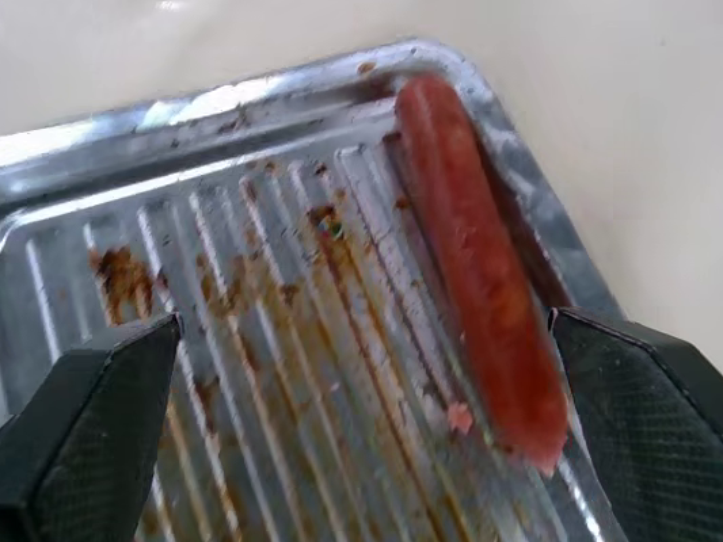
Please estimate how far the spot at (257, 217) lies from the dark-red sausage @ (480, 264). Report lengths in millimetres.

62

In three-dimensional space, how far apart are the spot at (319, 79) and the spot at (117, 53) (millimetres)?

68

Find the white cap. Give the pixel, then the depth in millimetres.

Not found.

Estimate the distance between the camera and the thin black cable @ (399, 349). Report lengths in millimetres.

Not in this picture.

